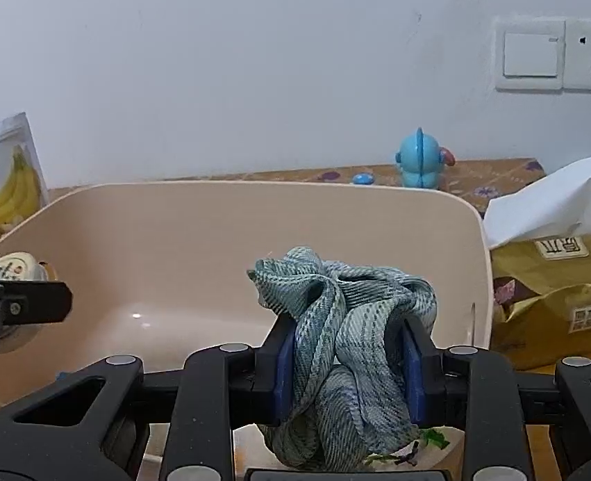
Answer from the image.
What's nearer the camera in this picture, point (423, 340) or point (1, 168)? Point (423, 340).
Check whether the distance from the camera to point (437, 7) is below 70 centimetres. (Y/N) Y.
What depth would a depth sensor at the camera report for point (381, 238)? 32.0 centimetres.
what's the real distance point (381, 238) to point (313, 103) 33.2 centimetres.
